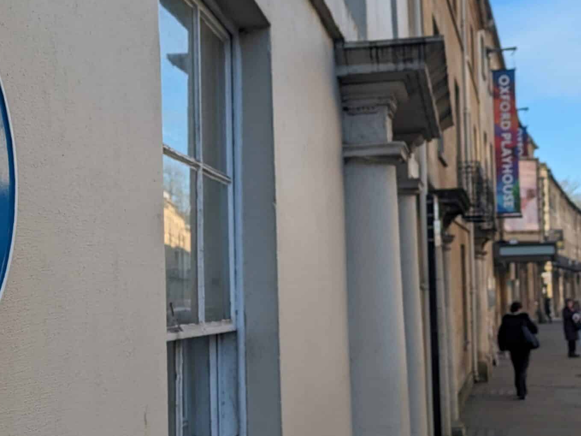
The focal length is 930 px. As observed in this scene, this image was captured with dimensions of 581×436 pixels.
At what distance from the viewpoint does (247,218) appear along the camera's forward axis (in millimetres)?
3998

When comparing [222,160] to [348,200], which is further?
[348,200]

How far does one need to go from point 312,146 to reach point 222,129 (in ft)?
3.88

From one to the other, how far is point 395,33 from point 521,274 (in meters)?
43.0

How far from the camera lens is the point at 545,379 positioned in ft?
75.3

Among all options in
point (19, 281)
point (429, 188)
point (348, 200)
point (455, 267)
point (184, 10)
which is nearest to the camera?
point (19, 281)

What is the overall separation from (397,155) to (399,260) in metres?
1.42

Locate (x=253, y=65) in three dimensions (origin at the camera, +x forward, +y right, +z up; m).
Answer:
(4.06, -0.16, 0.67)

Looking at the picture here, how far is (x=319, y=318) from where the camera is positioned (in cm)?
496

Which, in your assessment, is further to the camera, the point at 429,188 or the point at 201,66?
the point at 429,188

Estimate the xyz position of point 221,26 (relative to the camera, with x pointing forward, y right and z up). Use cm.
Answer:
(392, -29, 81)

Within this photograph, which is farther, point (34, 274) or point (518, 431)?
point (518, 431)

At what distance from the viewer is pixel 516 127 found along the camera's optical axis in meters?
30.7

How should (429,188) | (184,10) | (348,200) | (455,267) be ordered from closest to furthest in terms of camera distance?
(184,10) → (348,200) → (429,188) → (455,267)

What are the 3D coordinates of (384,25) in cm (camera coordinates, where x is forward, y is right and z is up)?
(860, 85, 176)

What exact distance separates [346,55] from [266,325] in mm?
2616

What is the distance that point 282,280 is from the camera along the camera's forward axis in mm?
4048

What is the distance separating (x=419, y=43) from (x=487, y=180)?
19567mm

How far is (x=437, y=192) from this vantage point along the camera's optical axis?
42.0 feet

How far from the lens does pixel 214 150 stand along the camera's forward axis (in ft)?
12.7

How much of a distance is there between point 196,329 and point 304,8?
2.27 m

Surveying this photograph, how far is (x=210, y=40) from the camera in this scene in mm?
3853

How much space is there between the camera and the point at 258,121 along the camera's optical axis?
13.2 feet
